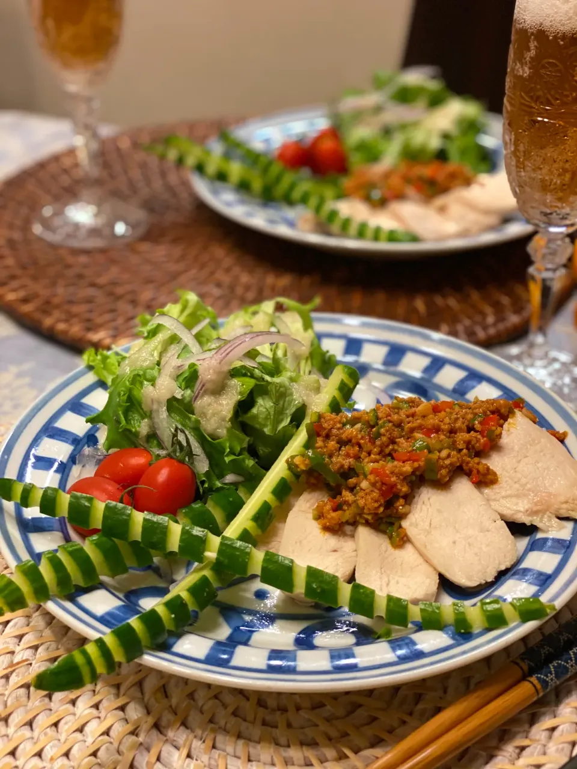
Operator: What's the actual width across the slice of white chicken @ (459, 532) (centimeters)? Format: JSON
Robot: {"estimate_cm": 4.5}
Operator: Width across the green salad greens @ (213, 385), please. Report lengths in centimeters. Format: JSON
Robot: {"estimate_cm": 10.9}
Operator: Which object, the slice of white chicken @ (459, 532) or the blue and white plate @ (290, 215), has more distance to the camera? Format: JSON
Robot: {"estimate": "blue and white plate"}
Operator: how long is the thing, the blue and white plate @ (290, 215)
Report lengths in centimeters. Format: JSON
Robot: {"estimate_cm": 22.4}
